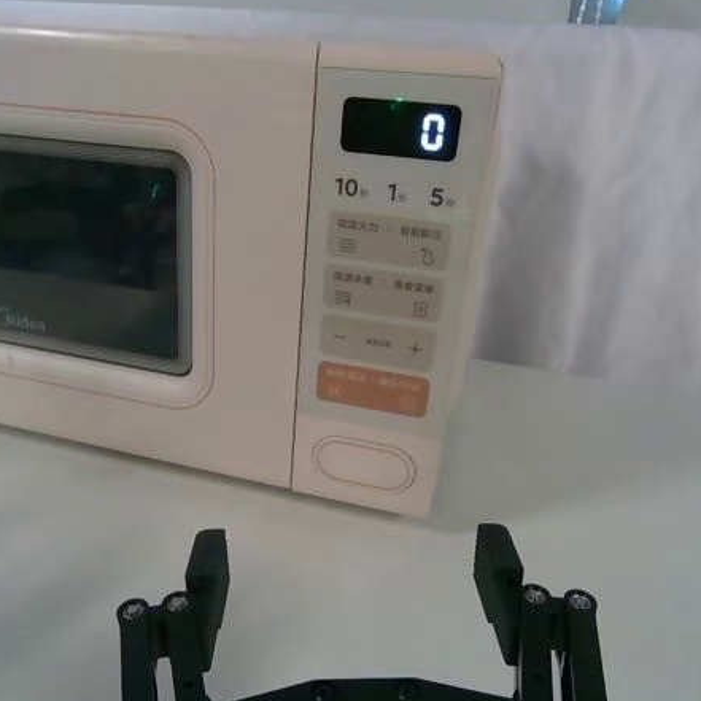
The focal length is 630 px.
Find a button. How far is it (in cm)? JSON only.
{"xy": [356, 461], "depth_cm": 34.6}
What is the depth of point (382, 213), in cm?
29.4
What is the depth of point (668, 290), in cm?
61.2
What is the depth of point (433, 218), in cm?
28.9
